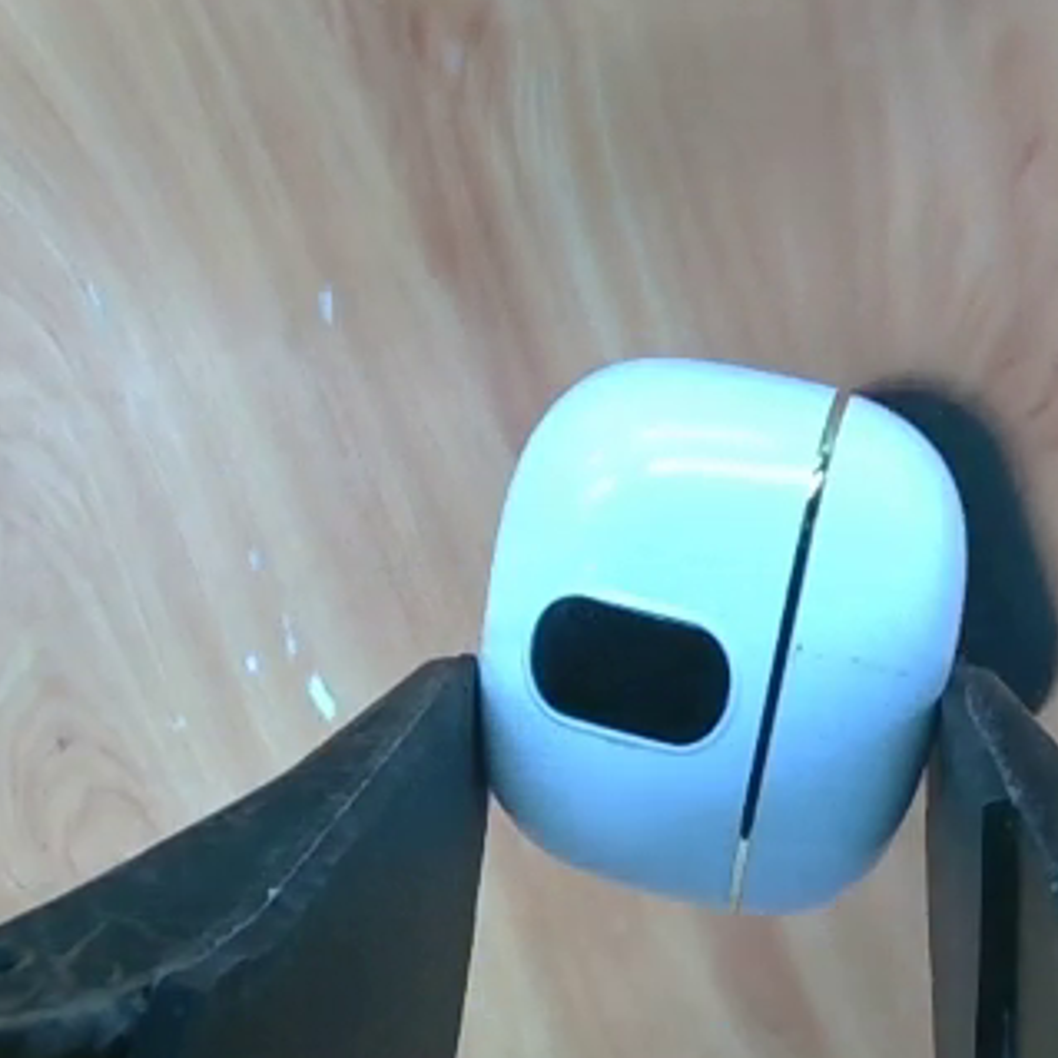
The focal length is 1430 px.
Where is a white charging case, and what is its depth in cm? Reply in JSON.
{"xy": [721, 611], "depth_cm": 12.4}
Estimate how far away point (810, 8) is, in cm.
27.4
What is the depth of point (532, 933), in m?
0.256
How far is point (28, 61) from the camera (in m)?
0.249
